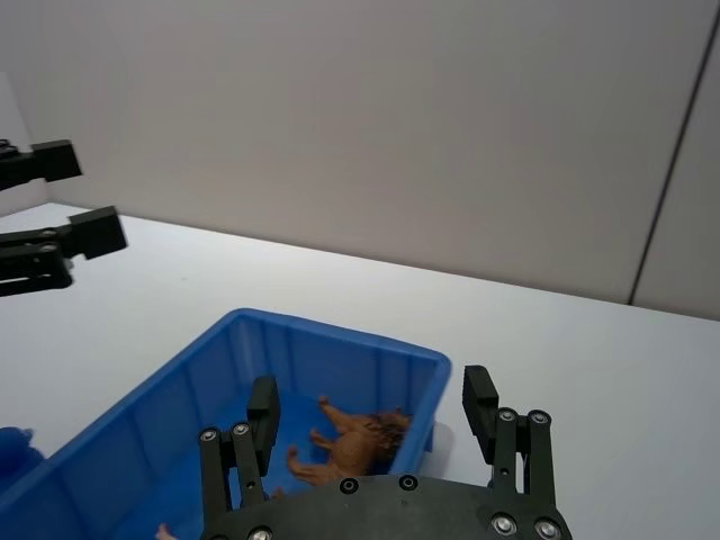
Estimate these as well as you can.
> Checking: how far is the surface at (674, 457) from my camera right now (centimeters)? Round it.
31 centimeters
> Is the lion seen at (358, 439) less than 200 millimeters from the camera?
no
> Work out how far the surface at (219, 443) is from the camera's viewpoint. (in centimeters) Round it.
14 centimeters
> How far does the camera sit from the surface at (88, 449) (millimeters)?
243 millimeters
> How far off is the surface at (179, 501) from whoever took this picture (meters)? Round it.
0.28 meters
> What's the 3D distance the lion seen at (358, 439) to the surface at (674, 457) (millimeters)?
225 millimeters
